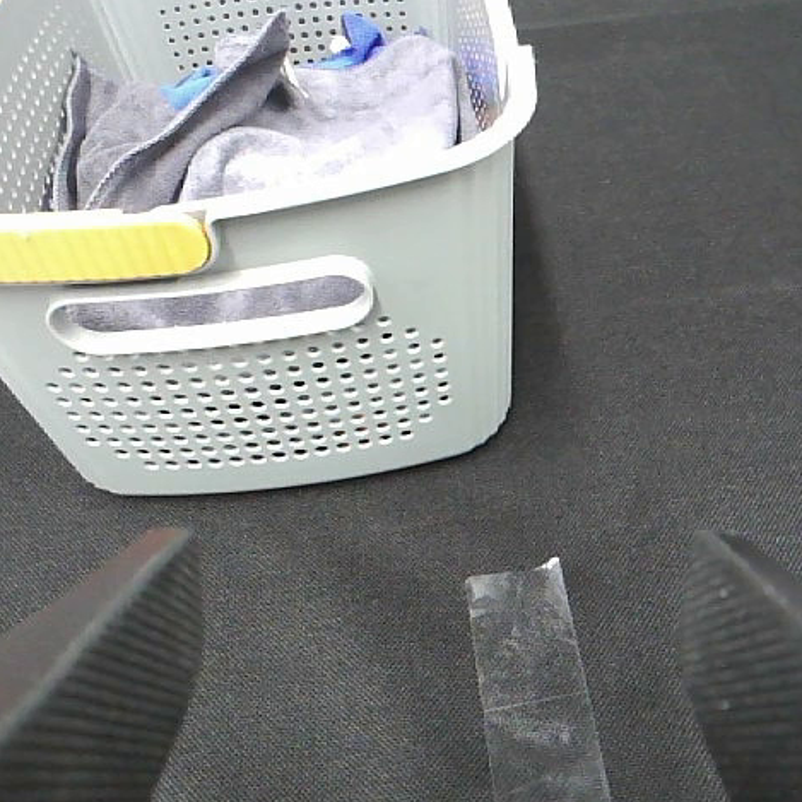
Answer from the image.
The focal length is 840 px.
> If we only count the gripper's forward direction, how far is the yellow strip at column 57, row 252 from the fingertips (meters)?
0.182 meters
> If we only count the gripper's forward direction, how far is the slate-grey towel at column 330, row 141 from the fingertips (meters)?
0.388 meters
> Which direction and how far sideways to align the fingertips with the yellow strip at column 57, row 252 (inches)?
5.0 inches left
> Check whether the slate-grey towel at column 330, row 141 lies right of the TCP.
nope
